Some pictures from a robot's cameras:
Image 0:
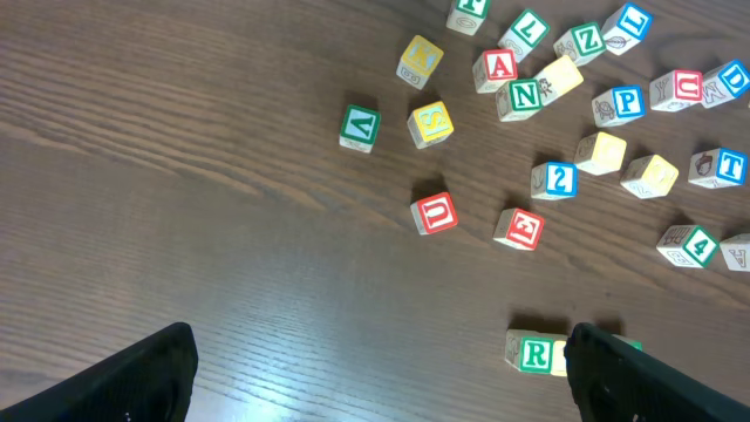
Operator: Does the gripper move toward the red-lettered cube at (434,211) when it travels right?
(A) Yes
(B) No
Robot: A
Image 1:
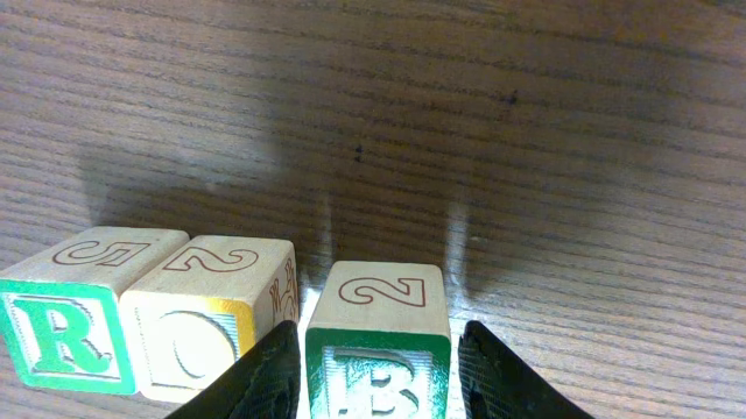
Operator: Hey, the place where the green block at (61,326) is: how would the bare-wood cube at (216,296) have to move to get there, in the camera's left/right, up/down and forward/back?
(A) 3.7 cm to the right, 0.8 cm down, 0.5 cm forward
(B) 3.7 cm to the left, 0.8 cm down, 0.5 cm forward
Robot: B
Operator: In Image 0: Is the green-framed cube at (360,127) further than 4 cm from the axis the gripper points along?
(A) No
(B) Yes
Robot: A
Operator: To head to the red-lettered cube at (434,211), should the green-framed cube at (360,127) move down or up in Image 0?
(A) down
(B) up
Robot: A
